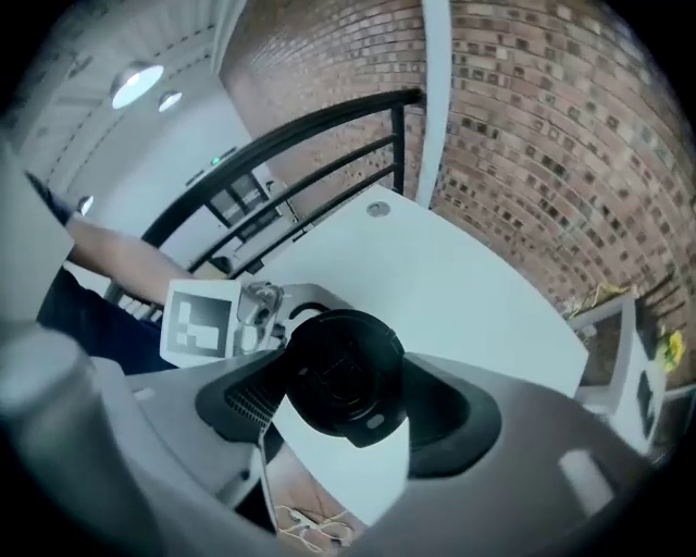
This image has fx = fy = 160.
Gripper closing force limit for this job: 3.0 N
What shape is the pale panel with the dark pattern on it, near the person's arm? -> It is roughly square.
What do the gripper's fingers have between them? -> A black, rounded object sits between the fingers.
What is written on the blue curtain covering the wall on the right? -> The wall on the right is bare brick, with no blue curtain over it.
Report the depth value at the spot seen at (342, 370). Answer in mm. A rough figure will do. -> 95 mm.
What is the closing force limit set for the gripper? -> The closing force limit is 3.0 N.
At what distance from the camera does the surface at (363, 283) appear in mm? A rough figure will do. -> 343 mm.
